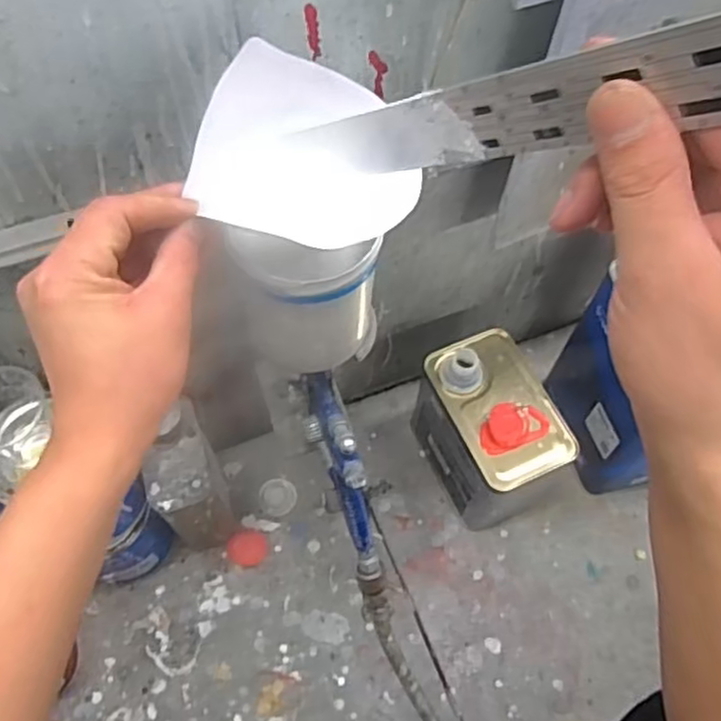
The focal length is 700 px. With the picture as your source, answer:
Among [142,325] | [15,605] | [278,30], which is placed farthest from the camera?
[278,30]

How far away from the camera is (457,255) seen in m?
0.727

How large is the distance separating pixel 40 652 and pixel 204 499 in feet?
1.269

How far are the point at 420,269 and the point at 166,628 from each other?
0.486 m

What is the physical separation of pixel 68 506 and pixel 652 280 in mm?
256

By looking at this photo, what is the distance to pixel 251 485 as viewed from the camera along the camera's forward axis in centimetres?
86.0

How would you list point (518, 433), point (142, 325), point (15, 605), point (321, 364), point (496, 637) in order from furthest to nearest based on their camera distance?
point (496, 637)
point (518, 433)
point (321, 364)
point (142, 325)
point (15, 605)

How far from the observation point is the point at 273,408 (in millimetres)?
689

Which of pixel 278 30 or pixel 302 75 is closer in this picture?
pixel 302 75

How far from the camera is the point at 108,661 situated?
0.764 m

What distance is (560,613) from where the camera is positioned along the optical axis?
811 millimetres

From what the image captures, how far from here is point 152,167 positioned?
0.468 m

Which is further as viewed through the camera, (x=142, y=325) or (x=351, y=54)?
(x=351, y=54)

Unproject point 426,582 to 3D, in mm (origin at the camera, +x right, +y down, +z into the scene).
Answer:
(78, 261, 822)

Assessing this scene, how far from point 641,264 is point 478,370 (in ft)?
1.745

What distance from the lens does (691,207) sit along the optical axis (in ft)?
0.684

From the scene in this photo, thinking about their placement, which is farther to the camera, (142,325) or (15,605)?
(142,325)

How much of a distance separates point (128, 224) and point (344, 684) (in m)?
0.604

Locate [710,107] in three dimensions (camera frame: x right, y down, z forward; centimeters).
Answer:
(9.8, -7.1, 19.6)

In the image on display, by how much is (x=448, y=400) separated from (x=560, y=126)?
1.692 feet

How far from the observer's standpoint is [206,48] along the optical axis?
0.414m

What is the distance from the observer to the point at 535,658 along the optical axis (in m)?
0.789

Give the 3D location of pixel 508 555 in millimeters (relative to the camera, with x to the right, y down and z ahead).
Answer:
(175, 230, 826)
